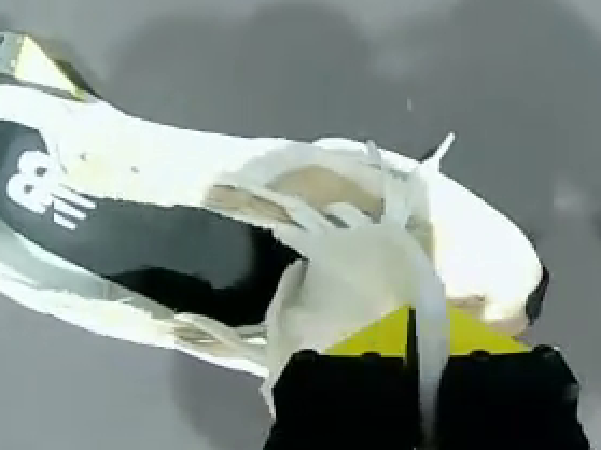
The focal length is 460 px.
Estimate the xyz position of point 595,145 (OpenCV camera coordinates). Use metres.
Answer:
(0.159, -0.040, 0.208)

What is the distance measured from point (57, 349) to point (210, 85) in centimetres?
18.3

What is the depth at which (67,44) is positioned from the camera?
0.22 meters

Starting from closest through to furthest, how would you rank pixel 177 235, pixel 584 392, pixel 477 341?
pixel 477 341 → pixel 177 235 → pixel 584 392

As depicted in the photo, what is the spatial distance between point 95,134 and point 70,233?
1.84 inches

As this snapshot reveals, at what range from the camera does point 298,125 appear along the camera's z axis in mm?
219

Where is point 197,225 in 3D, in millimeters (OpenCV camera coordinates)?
(-46, 1, 201)

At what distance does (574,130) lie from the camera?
0.684ft

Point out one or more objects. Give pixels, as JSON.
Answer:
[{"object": "tongue", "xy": [352, 261]}]

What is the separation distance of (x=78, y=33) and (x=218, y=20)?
0.283ft

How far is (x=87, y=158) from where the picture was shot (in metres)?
0.19

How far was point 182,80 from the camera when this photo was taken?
0.724ft

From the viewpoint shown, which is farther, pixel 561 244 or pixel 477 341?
pixel 561 244

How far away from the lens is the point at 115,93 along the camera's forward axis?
0.22m

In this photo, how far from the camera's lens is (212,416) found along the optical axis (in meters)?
0.24

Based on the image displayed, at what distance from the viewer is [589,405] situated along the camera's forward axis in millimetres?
228

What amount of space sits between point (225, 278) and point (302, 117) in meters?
0.09
